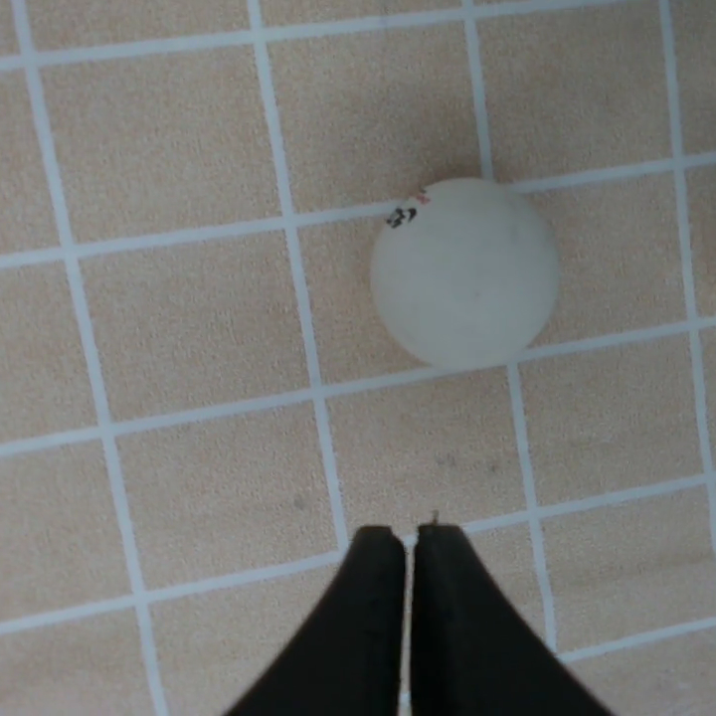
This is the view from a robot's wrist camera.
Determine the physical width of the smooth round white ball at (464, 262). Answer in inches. I'd estimate 1.5 in.
